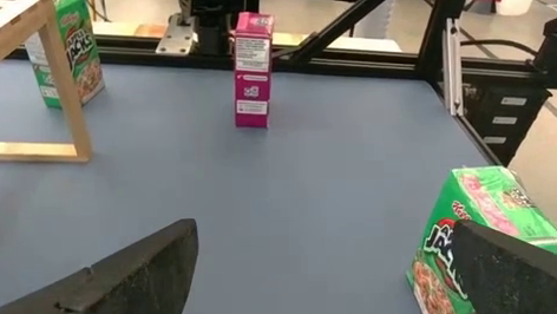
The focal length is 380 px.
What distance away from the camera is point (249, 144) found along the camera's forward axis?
46.4 cm

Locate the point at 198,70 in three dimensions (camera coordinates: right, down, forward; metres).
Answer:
(-0.124, -0.135, 0.608)

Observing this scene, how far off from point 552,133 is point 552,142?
0.107 m

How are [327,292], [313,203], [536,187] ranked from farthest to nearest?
[536,187]
[313,203]
[327,292]

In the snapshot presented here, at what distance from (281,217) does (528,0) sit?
5010 millimetres

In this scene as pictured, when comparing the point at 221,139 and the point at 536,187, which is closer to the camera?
the point at 221,139

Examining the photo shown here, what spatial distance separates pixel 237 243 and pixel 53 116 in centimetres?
30.3

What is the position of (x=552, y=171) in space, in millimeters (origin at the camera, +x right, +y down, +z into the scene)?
(1463, 78, 1963)

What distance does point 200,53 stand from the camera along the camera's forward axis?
0.614m

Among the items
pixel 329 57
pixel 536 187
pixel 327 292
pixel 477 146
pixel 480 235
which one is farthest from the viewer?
pixel 536 187

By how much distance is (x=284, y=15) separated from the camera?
2659mm

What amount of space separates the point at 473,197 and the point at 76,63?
463 millimetres

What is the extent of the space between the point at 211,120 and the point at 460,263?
428 millimetres

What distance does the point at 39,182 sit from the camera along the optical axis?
0.389 m

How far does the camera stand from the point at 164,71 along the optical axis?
595 mm

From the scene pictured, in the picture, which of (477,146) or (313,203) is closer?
(313,203)

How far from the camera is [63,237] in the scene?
0.337 m

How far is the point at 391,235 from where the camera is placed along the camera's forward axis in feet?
1.202

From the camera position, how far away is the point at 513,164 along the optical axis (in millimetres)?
1982

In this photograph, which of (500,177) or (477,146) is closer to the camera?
(500,177)

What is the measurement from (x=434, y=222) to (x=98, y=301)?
0.843 feet

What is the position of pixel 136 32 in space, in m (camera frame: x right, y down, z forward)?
(-0.246, -0.216, 0.677)

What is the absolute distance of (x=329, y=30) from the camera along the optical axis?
59.7cm
